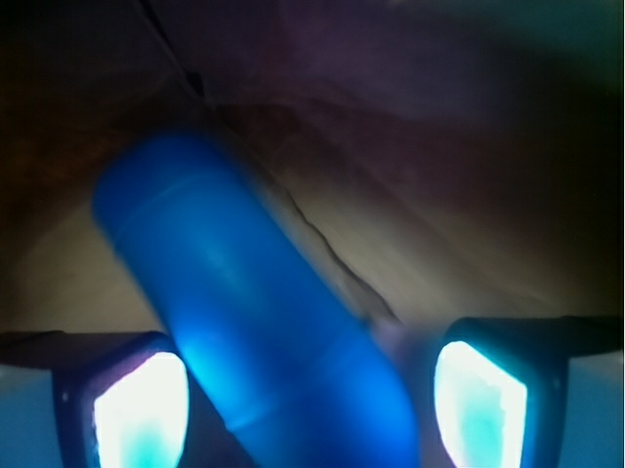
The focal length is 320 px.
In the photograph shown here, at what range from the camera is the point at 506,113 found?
8.9 centimetres

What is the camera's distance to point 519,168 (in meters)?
0.089

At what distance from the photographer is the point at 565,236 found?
0.087 m
